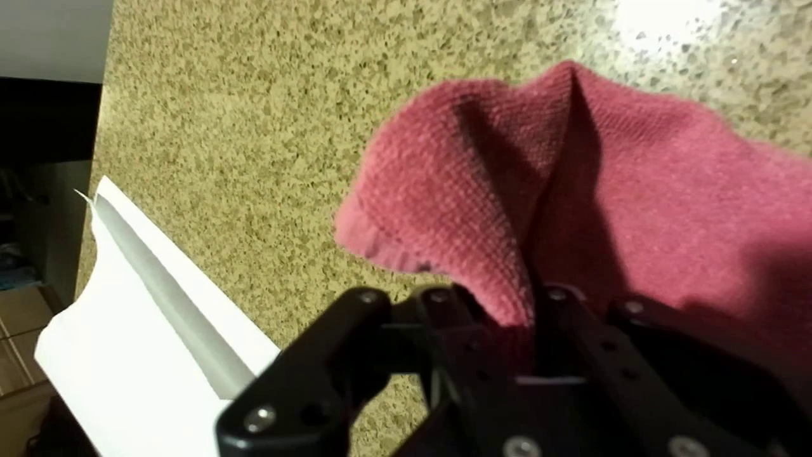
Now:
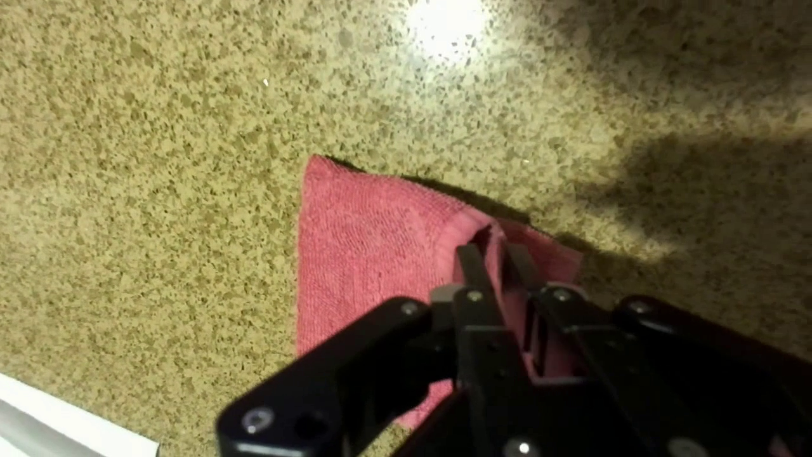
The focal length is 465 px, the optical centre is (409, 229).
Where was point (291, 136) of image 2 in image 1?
[564, 11]
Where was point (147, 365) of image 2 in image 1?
[294, 263]
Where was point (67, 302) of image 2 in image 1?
[236, 175]
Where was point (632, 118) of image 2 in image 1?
out of view
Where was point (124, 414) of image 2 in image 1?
[256, 308]
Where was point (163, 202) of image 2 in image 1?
[367, 80]
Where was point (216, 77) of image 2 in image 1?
out of view
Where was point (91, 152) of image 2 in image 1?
[306, 8]
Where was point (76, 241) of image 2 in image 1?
[263, 110]
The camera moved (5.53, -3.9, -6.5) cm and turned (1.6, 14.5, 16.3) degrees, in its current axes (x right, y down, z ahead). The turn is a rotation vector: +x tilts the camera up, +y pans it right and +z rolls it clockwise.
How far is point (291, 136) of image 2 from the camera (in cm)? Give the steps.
Match in image 1: (564, 11)
Lens distortion: small
Corrected for the turn = (564, 11) rotated by (-1.6, -14.5, -16.3) degrees = (380, 17)
Shift in y = 17 - 136 = -119 px
Pixels from centre = 17 - 229 = -212 px
Depth = (focal length * move down - pixels from centre * move ahead) / shift = (465 * (-3.9) - (-212) * (-6.5)) / (-119) = (-1813.5 - 1378) / (-119) = -3191.5 / (-119) = 26.8 cm
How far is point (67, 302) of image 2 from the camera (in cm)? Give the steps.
Match in image 1: (236, 175)
Lens distortion: small
Corrected for the turn = (236, 175) rotated by (-1.6, -14.5, -16.3) degrees = (78, 257)
Shift in y = 257 - 302 = -45 px
Pixels from centre = 257 - 229 = 28 px
Depth = (focal length * move down - pixels from centre * move ahead) / shift = (465 * (-3.9) - 28 * (-6.5)) / (-45) = (-1813.5 - (-182)) / (-45) = -1631.5 / (-45) = 36.3 cm
